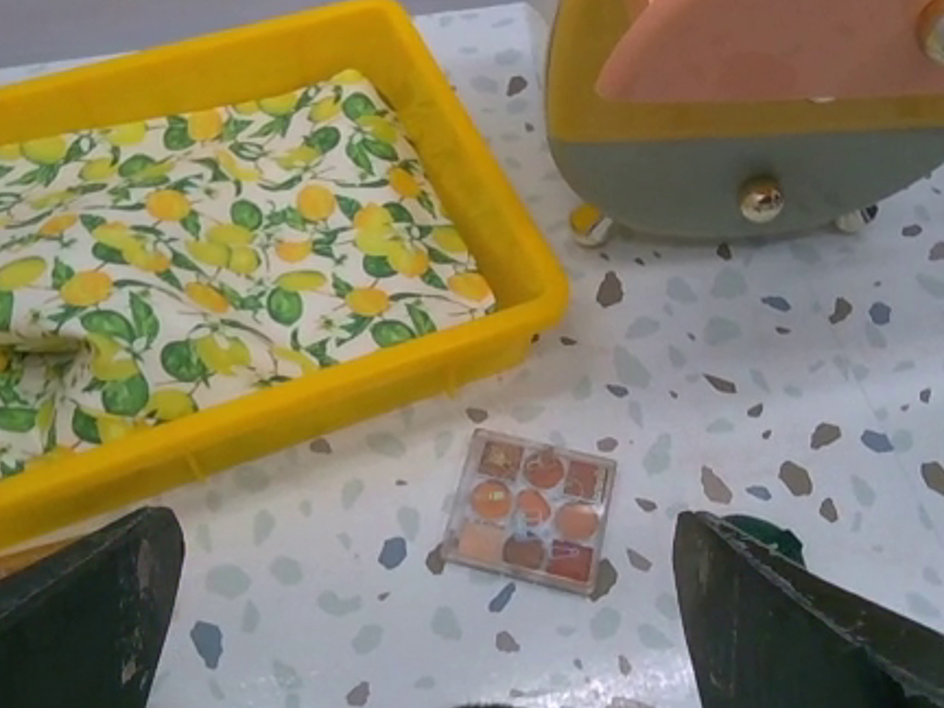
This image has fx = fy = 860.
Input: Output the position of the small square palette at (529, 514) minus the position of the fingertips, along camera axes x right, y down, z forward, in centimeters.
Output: (3.4, 3.3, 24.3)
